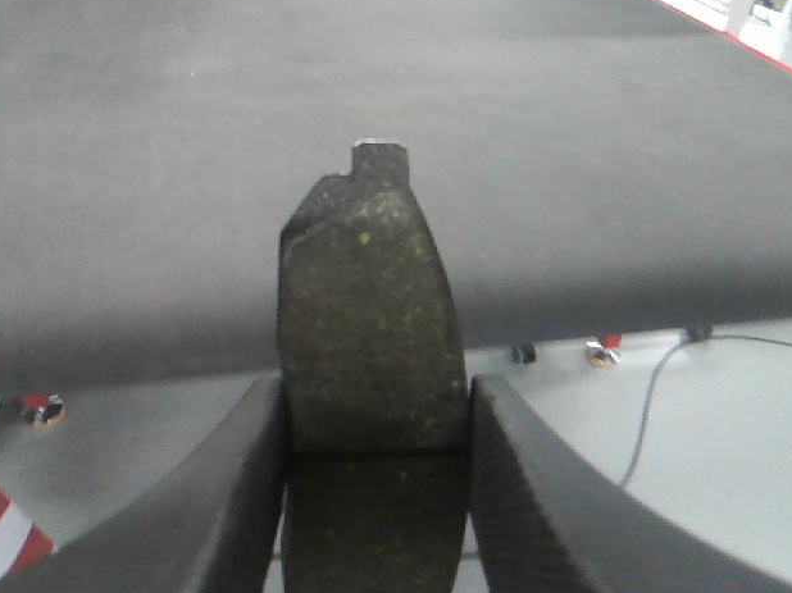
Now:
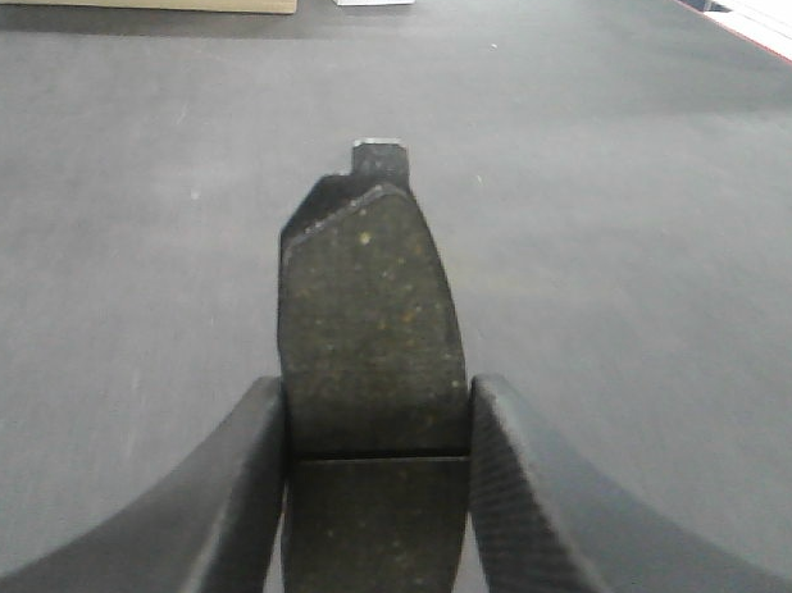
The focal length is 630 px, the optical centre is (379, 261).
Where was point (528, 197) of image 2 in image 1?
[434, 81]
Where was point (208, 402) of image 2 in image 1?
[202, 169]
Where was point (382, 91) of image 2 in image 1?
[335, 20]
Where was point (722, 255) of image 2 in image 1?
[563, 112]
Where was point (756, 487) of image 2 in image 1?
[539, 211]
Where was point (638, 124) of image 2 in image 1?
[531, 43]
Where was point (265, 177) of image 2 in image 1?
[242, 67]
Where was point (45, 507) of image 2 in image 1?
[105, 206]
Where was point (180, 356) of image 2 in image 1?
[183, 150]
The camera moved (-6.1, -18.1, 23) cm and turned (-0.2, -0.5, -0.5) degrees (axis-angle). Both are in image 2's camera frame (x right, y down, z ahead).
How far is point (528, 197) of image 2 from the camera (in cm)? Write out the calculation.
Match in image 1: (434, 81)
Lens distortion: small
With the camera's turn undone = (434, 81) rotated by (0.2, 0.5, 0.5) degrees = (441, 79)
Shift in y = 79 − 197 = -118 px
Pixels from centre = 79 − 261 = -182 px
Depth = (focal length × move down − pixels from centre × move ahead) / shift = (630 × (-18.1) − (-182) × 23) / (-118) = (-11403 − (-4186)) / (-118) = -7217 / (-118) = 61.2 cm
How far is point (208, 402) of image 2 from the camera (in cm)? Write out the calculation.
Match in image 1: (202, 169)
Lens distortion: small
With the camera's turn undone = (202, 169) rotated by (0.2, 0.5, 0.5) degrees = (209, 165)
Shift in y = 165 − 402 = -237 px
Pixels from centre = 165 − 261 = -96 px
Depth = (focal length × move down − pixels from centre × move ahead) / shift = (630 × (-18.1) − (-96) × 23) / (-237) = (-11403 − (-2208)) / (-237) = -9195 / (-237) = 38.8 cm
